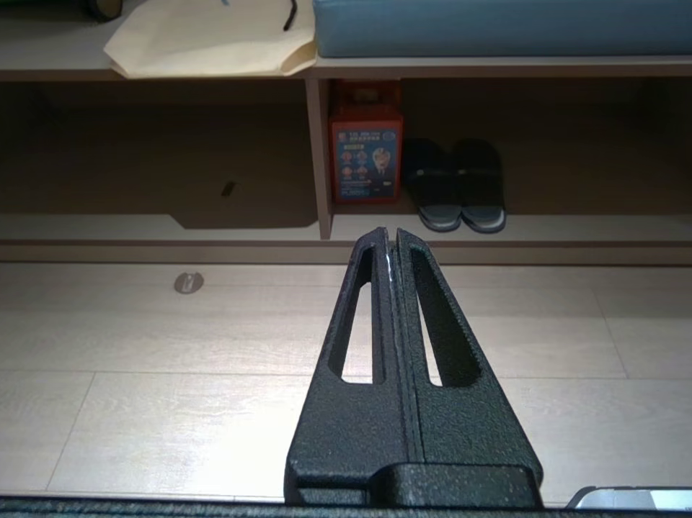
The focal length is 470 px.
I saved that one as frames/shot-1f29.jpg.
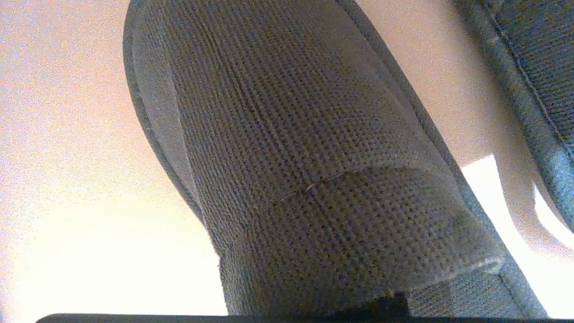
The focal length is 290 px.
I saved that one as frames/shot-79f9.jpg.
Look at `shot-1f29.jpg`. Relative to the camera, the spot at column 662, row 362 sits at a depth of 31.5 inches.
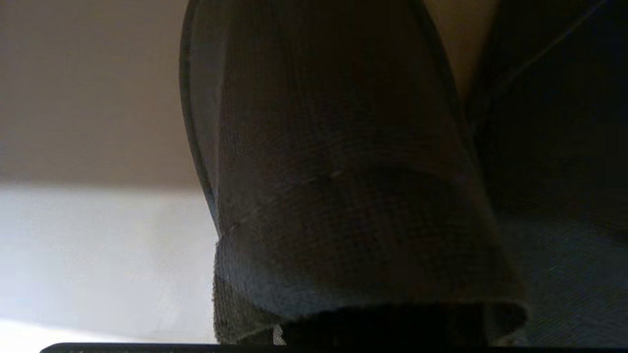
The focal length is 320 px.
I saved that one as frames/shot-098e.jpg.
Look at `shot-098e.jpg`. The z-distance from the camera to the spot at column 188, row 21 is 5.1 inches.
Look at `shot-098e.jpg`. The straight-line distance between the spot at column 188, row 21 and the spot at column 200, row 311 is 6.1 inches.
